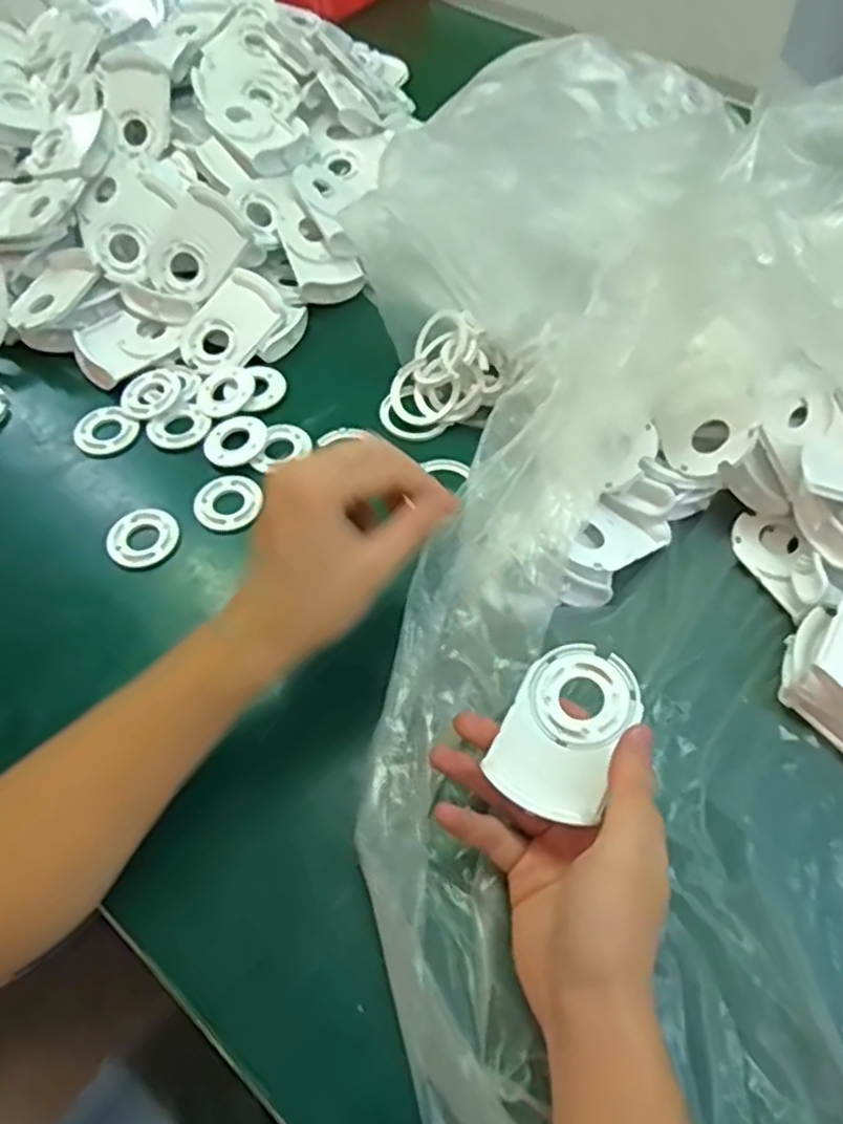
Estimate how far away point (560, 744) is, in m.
0.353
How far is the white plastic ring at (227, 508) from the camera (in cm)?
50.8
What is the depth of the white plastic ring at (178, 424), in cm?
54.5
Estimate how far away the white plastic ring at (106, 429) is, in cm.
54.4
